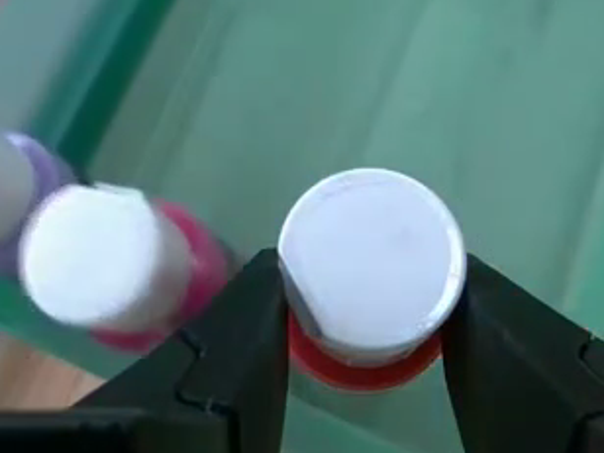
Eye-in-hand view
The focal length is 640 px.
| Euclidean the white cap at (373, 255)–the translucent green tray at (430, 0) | 6.6 in |
